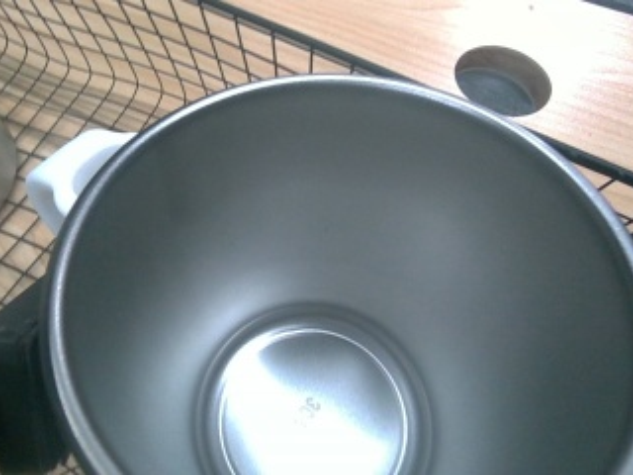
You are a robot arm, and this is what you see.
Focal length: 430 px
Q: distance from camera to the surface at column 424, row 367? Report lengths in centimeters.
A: 11.0 cm
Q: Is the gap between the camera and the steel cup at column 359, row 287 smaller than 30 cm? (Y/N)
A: Y
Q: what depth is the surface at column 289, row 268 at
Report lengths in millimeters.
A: 114 mm
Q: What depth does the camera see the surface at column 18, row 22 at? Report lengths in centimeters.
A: 22.4 cm
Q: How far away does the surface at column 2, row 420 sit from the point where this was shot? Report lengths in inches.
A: 2.4 in
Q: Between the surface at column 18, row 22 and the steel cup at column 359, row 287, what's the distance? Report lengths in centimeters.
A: 24.5 cm
